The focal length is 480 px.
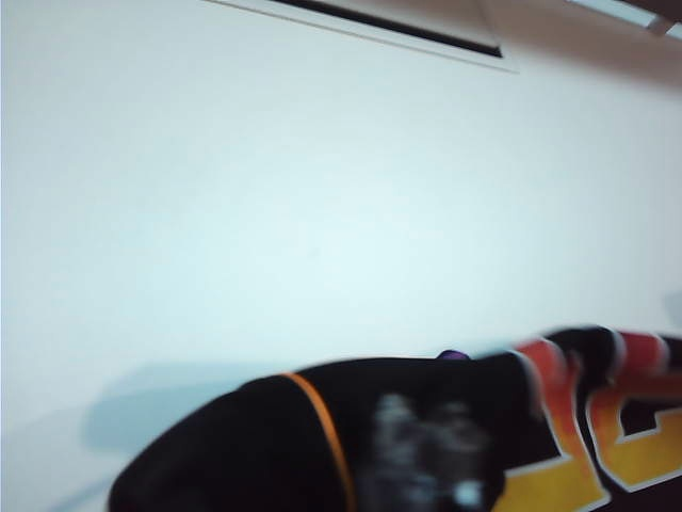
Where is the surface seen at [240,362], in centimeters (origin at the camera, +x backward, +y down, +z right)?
(-19.4, 4.2, -4.4)

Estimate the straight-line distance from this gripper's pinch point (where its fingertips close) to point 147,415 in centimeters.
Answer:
10.0

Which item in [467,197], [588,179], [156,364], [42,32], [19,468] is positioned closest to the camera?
[19,468]

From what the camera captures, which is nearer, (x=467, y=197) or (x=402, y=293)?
(x=402, y=293)

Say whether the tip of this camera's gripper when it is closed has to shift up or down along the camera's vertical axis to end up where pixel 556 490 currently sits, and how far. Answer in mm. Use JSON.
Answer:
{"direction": "down", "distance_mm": 56}

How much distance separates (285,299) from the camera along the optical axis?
0.708 ft

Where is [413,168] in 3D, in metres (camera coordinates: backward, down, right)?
(-0.295, -0.055, 0.039)

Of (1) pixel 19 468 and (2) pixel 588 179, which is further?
(2) pixel 588 179

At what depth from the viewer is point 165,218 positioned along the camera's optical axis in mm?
213

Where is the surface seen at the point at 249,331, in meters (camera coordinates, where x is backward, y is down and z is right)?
(-0.202, 0.031, -0.042)

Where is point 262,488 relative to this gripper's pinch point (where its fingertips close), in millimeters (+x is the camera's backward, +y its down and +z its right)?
(-42, 27, -15)

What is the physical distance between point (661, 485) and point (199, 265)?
0.767ft

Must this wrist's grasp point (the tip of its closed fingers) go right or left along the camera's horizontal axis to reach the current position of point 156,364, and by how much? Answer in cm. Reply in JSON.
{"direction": "left", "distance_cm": 6.3}

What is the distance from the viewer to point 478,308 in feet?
0.849

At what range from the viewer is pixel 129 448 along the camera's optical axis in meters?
0.164

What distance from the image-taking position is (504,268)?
28.3 centimetres

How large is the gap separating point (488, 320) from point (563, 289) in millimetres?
68

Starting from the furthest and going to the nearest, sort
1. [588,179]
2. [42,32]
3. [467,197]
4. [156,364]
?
1. [588,179]
2. [467,197]
3. [42,32]
4. [156,364]

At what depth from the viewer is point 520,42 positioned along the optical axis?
1.441 ft

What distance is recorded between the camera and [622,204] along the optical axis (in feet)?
1.216

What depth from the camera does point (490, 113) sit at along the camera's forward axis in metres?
0.361

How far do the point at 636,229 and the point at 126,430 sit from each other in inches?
14.03

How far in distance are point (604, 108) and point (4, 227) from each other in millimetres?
461

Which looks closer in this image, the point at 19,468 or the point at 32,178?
the point at 19,468

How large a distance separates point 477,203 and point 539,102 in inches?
6.00

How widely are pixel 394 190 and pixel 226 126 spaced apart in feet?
0.323

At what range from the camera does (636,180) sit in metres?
0.399
